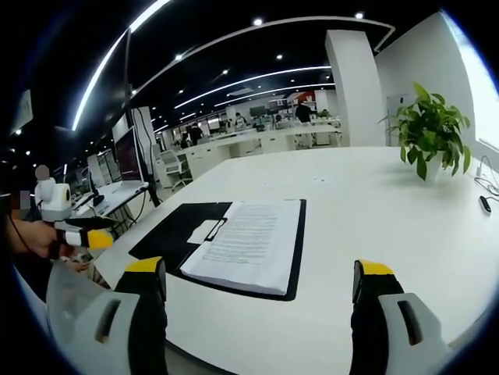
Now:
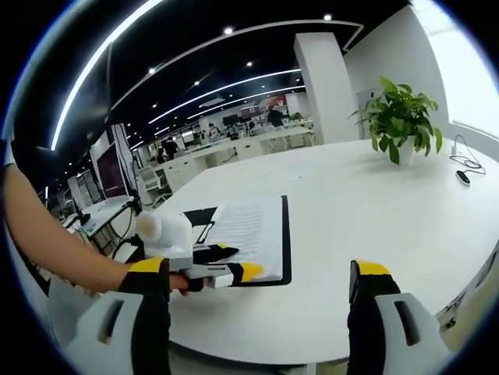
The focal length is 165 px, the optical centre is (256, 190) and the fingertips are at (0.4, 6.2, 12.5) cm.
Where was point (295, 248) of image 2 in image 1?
[305, 260]
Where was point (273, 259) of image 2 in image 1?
[280, 269]
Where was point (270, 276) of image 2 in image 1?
[274, 289]
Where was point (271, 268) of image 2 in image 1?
[277, 279]
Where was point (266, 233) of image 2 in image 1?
[277, 237]
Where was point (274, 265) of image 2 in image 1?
[280, 276]
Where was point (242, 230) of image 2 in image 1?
[253, 231]
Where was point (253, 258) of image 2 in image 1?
[259, 263]
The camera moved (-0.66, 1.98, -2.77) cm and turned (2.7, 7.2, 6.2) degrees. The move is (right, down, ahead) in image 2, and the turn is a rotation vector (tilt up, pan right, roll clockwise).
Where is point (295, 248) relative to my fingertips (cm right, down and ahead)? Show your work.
Match in image 1: (305, 260)
Lens distortion: too large to triangulate
Depth by eye ≈ 30.5 cm
Right of the camera ≈ 7.7 cm
Down from the camera ≈ 11.4 cm
Offset = (right, down, depth) − fingertips = (7.7, 11.4, 30.5) − (0.4, 6.2, 12.5) = (7.3, 5.2, 18.0) cm
Between the fingers? no
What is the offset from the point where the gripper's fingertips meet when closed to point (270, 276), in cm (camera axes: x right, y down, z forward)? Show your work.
Match in image 1: (274, 289)
Lens distortion: too large to triangulate
Depth by eye ≈ 24.9 cm
Right of the camera ≈ 2.5 cm
Down from the camera ≈ 14.4 cm
Offset = (right, down, depth) − fingertips = (2.5, 14.4, 24.9) − (0.4, 6.2, 12.5) = (2.1, 8.2, 12.4) cm
Between the fingers? no
